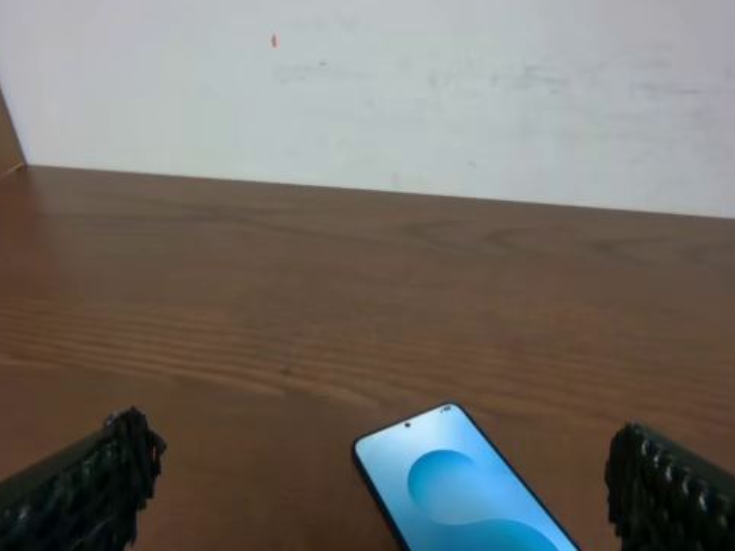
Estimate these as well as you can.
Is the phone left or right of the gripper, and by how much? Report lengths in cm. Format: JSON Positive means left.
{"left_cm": -4.0}
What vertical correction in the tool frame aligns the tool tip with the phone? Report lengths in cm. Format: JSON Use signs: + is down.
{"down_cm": 14.4}
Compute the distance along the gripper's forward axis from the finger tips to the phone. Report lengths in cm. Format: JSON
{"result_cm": 10.7}
